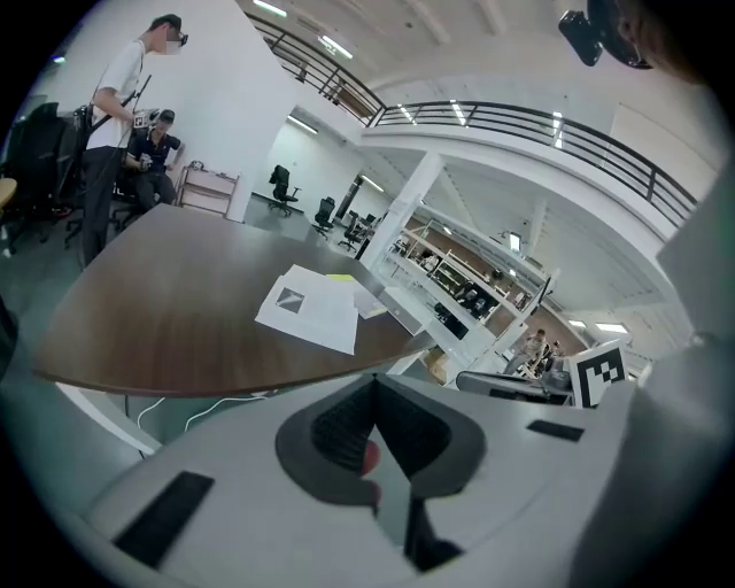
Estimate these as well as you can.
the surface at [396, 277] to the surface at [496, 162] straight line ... 250 cm
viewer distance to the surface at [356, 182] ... 510 cm
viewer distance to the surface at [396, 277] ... 342 cm
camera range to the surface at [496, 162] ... 152 cm
